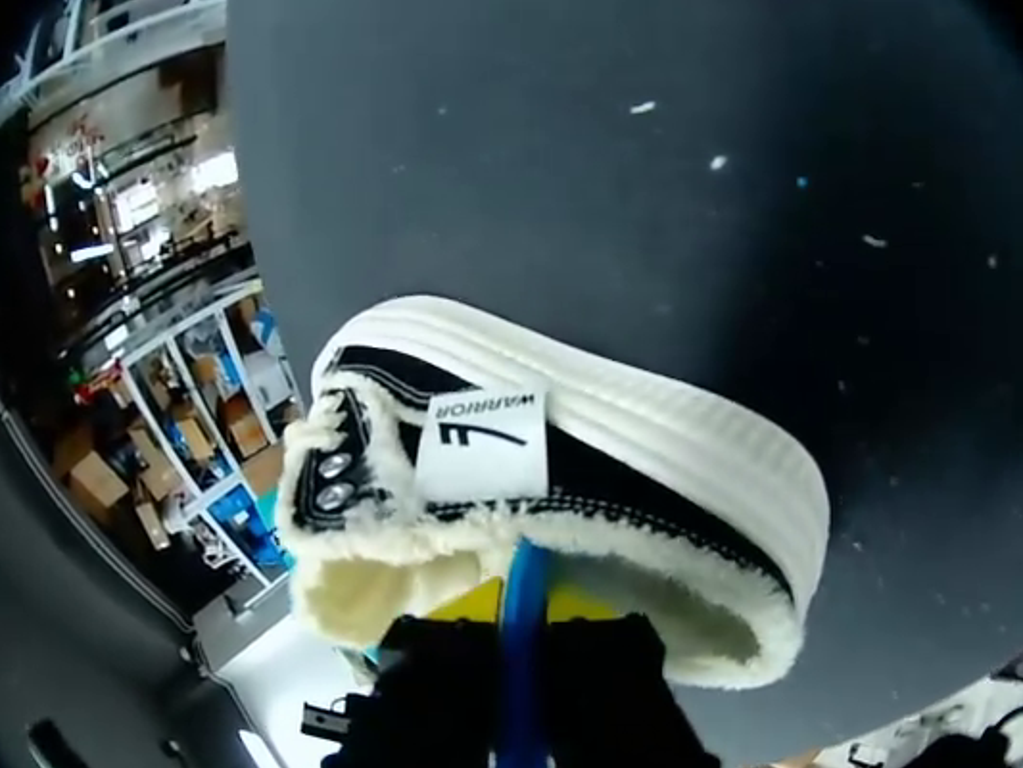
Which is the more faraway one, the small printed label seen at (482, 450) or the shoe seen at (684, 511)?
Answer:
I'd go with the small printed label.
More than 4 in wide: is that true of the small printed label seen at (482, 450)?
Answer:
no
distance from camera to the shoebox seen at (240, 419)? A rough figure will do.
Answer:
90 in from the camera.
